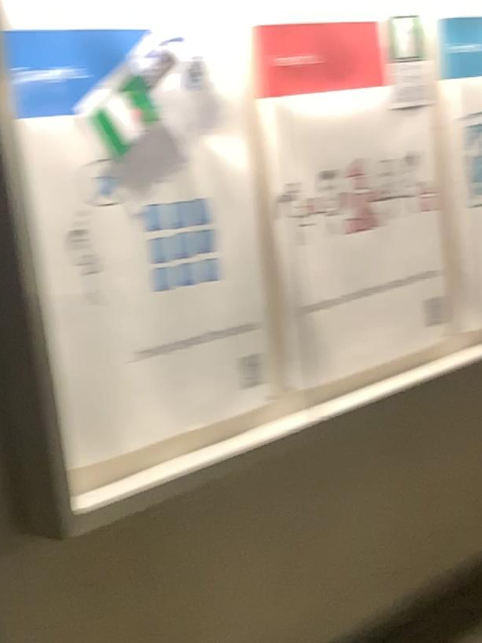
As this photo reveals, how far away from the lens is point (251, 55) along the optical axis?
129 inches

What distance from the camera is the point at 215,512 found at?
10.8 feet

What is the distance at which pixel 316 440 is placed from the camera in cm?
357

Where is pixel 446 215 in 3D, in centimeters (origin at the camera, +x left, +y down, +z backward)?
(-63, -32, -399)

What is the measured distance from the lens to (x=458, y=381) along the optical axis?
4.04m

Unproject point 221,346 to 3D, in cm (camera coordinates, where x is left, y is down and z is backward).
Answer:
(5, 6, -330)

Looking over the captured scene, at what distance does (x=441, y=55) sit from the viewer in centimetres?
388

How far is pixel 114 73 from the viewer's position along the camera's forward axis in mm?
2781

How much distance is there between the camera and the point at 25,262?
2658 mm

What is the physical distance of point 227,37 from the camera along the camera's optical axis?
3.26 meters

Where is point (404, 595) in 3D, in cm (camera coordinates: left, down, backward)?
(-51, 84, -391)

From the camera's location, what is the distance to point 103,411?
3052 mm
